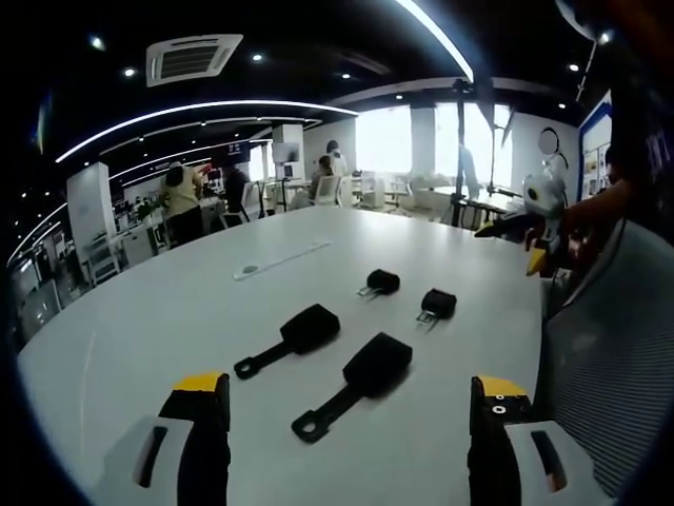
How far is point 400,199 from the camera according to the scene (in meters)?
3.386

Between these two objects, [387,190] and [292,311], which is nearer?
[292,311]

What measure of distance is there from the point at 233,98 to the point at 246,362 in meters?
4.484

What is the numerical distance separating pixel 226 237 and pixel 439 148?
368.3cm

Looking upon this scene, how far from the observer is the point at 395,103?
3346 millimetres

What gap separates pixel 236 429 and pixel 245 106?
4947 millimetres

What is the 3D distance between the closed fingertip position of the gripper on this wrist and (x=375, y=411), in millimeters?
118

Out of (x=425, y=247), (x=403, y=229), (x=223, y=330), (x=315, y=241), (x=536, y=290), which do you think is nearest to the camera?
(x=223, y=330)

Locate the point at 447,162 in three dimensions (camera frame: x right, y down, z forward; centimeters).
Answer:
(165.8, -178.6, 316.0)

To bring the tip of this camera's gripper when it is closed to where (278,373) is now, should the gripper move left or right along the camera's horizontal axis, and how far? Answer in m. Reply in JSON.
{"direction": "left", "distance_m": 0.087}

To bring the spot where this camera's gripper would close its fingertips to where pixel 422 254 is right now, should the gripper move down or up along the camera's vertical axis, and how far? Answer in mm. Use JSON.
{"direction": "up", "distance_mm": 96}

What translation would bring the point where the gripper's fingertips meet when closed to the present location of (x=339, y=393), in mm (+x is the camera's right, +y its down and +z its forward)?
(-12, 71, 92)

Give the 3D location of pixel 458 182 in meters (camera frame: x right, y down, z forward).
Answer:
(0.492, -0.386, 0.851)

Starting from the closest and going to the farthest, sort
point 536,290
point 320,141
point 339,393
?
point 339,393
point 536,290
point 320,141

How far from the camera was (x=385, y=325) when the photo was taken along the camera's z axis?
31.3cm

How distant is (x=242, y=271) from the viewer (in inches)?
19.29

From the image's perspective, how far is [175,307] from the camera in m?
0.345

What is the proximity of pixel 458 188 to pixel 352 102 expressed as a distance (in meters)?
4.309

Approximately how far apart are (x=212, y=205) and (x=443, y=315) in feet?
8.609

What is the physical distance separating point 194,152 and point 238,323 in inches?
250.50

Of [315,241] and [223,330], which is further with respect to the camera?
[315,241]

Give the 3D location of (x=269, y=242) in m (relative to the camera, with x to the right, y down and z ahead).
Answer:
(-0.245, -0.083, 0.660)

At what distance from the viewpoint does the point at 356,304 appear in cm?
36.4

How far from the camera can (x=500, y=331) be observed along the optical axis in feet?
0.893

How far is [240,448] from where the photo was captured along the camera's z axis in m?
0.146

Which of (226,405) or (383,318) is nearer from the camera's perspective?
(226,405)

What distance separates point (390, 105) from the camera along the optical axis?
3429 millimetres
